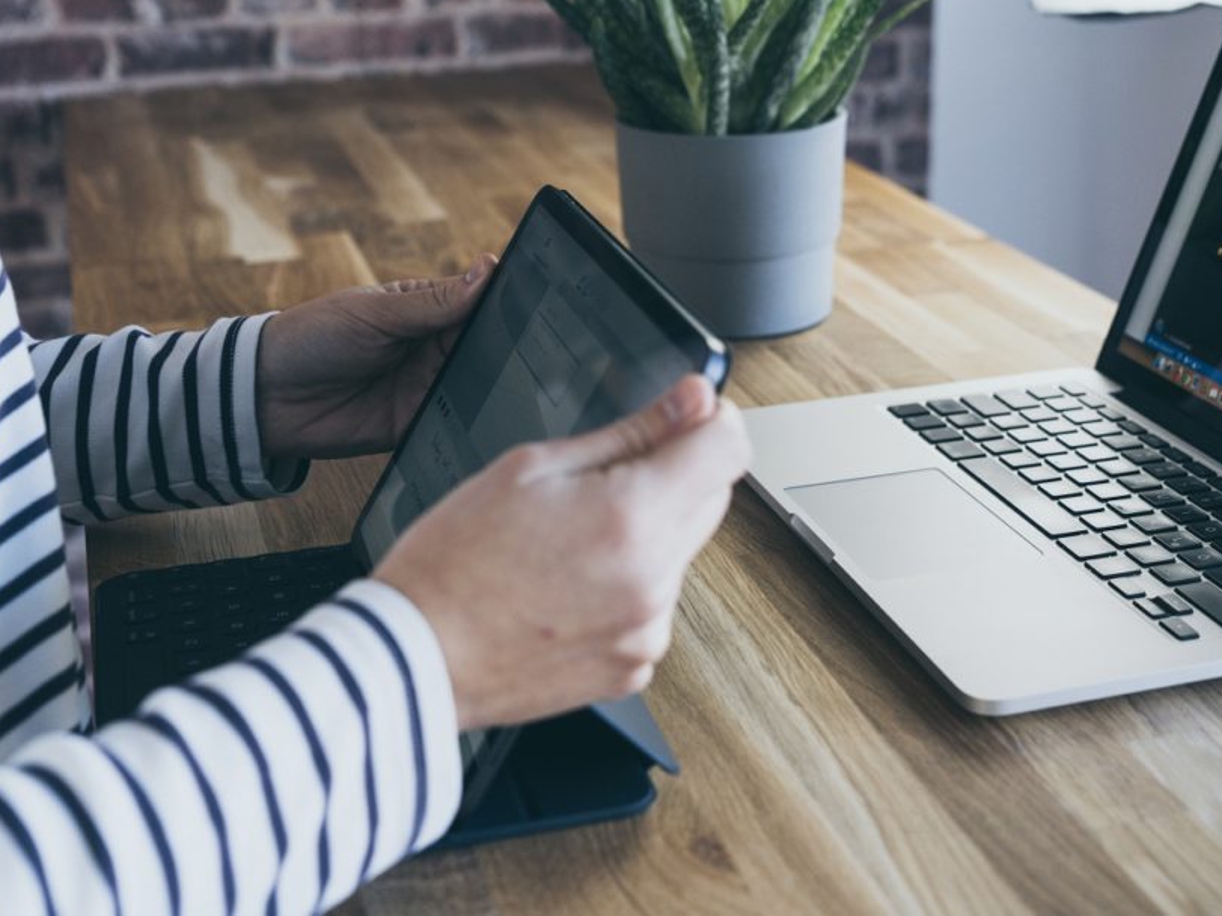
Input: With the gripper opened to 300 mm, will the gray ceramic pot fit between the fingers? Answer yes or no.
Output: Yes
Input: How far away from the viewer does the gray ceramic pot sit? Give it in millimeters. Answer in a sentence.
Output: It's roughly 1325 mm from the lens.
